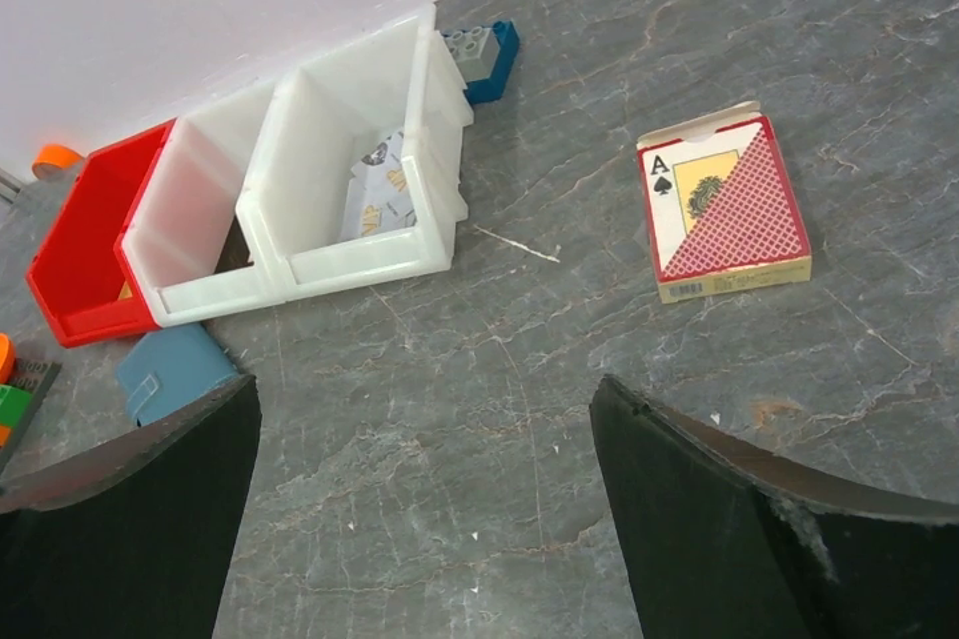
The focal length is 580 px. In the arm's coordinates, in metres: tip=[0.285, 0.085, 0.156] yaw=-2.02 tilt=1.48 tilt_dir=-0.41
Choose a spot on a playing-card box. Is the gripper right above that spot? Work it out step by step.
Playing-card box: pixel (725, 205)
Spot straight below the gripper: (571, 519)
Gap right in the image: about 0.101 m
Gap up in the image: about 0.132 m
Image right, in the arm's axes = (cos(yaw), sin(yaw)) = (cos(-2.02), sin(-2.02)) = (-0.434, -0.901)
Image up, in the arm's axes = (-sin(yaw), cos(yaw)) = (0.901, -0.434)
Move = gap right * image right + gap up * image up = 0.101 * (-0.434, -0.901) + 0.132 * (0.901, -0.434) = (0.075, -0.148) m
New position = tip + move = (0.285, 0.085) + (0.075, -0.148) = (0.360, -0.063) m
Distance to move = sqrt(0.075^2 + (-0.148)^2) = 0.166 m
Lined up (within 0.02 m)? 0.166 >= 0.02, so no
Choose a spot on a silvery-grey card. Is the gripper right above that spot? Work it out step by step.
Silvery-grey card: pixel (382, 187)
Spot straight below the gripper: (571, 519)
Gap right in the image: about -0.103 m
Gap up in the image: about 0.248 m
Image right, in the arm's axes = (cos(yaw), sin(yaw)) = (cos(-2.02), sin(-2.02)) = (-0.434, -0.901)
Image up, in the arm's axes = (-sin(yaw), cos(yaw)) = (0.901, -0.434)
Move = gap right * image right + gap up * image up = -0.103 * (-0.434, -0.901) + 0.248 * (0.901, -0.434) = (0.268, -0.015) m
New position = tip + move = (0.285, 0.085) + (0.268, -0.015) = (0.553, 0.070) m
Distance to move = sqrt(0.268^2 + (-0.015)^2) = 0.268 m
Lined up (within 0.02 m)? 0.268 >= 0.02, so no
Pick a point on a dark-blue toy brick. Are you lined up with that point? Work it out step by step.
Dark-blue toy brick: pixel (493, 87)
Spot straight below the gripper: (571, 519)
Gap right in the image: about -0.011 m
Gap up in the image: about 0.308 m
Image right, in the arm's axes = (cos(yaw), sin(yaw)) = (cos(-2.02), sin(-2.02)) = (-0.434, -0.901)
Image up, in the arm's axes = (-sin(yaw), cos(yaw)) = (0.901, -0.434)
Move = gap right * image right + gap up * image up = -0.011 * (-0.434, -0.901) + 0.308 * (0.901, -0.434) = (0.282, -0.124) m
New position = tip + move = (0.285, 0.085) + (0.282, -0.124) = (0.567, -0.039) m
Distance to move = sqrt(0.282^2 + (-0.124)^2) = 0.308 m
Lined up (within 0.02 m)? 0.308 >= 0.02, so no
